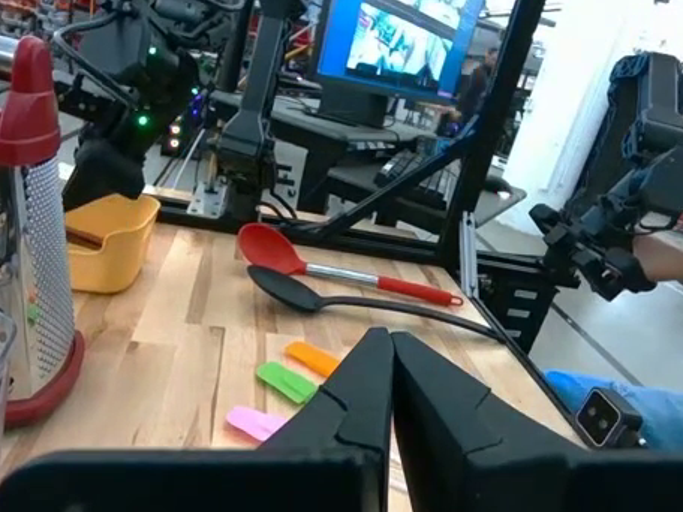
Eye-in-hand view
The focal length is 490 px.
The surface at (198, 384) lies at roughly 36.2 centimeters from the camera.
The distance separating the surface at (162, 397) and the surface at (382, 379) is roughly 30.6 centimeters.
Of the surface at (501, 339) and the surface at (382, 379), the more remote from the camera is the surface at (501, 339).
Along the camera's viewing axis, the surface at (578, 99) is 343.3 centimeters out.
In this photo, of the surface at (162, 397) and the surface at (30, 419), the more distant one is the surface at (162, 397).
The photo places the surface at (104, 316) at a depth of 40.0 centimeters.
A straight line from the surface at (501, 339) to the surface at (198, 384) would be 32.0 centimeters long.
